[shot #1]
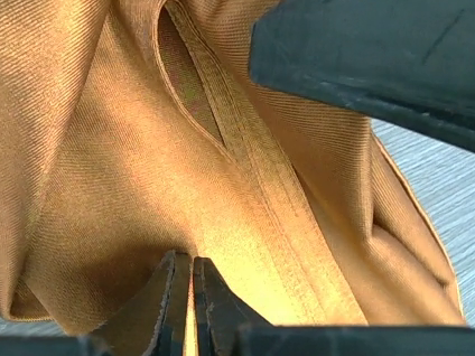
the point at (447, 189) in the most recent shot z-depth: 9.4 inches
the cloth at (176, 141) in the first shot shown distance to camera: 5.7 inches
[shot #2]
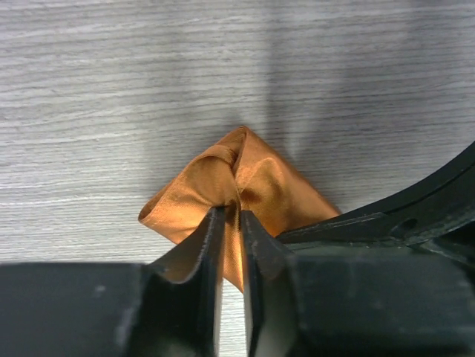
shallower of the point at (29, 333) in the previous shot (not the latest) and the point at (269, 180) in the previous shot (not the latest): the point at (29, 333) in the previous shot (not the latest)
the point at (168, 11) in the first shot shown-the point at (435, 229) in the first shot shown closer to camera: the point at (168, 11) in the first shot shown
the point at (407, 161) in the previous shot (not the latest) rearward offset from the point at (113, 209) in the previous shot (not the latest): 3.2 inches
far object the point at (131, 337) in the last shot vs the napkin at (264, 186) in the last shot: the napkin at (264, 186) in the last shot
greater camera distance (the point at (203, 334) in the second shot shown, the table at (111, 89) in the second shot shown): the table at (111, 89) in the second shot shown
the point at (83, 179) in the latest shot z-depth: 6.5 inches
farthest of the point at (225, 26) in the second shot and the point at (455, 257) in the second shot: the point at (225, 26) in the second shot
